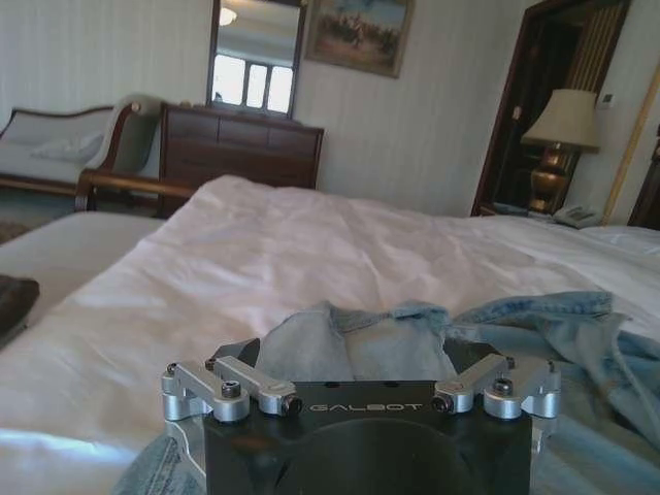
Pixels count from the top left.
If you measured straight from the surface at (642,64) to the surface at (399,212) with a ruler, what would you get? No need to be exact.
around 182 cm

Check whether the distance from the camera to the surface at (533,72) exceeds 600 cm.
no

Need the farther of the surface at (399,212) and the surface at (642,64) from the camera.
the surface at (642,64)

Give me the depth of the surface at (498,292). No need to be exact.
around 83 cm

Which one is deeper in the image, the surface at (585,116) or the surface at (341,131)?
the surface at (341,131)

